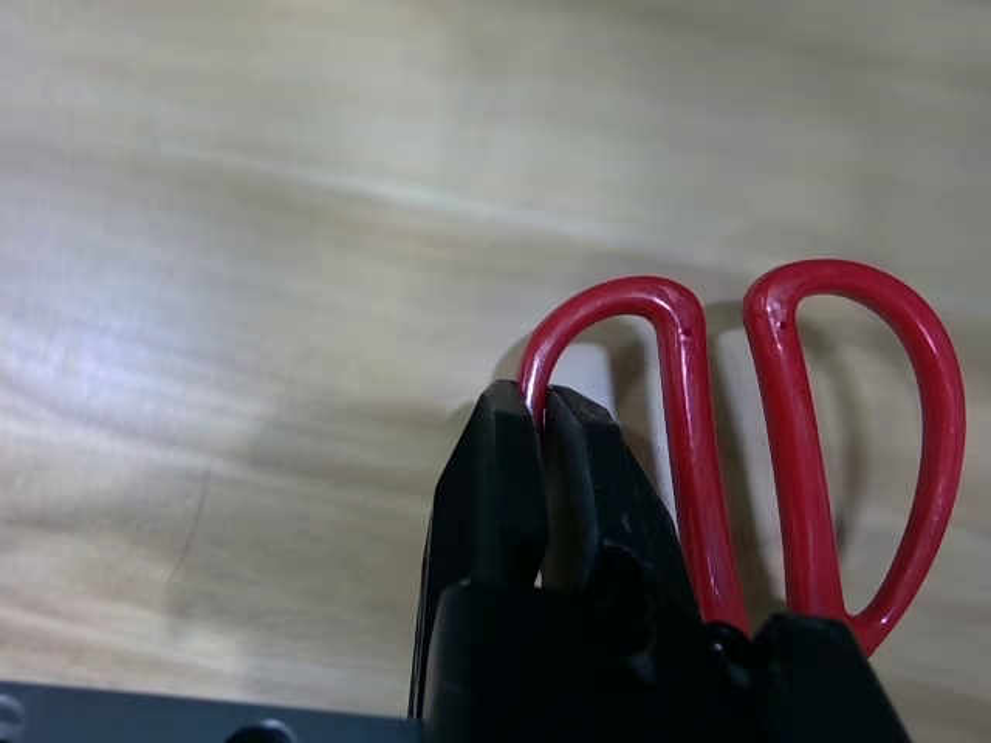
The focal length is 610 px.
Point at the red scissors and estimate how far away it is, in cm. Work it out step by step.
Location: (813, 588)
Opposite edges: (839, 260), (894, 623)
Apparent span = sqrt((894 - 839)^2 + (623 - 260)^2) = 367 px
Actual span: about 7.3 cm
Distance = focal length * actual span / apparent span = 610 * 7.3 / 367 = 12.1 cm
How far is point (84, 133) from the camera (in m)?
0.176
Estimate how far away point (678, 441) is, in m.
0.123
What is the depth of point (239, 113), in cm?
17.4
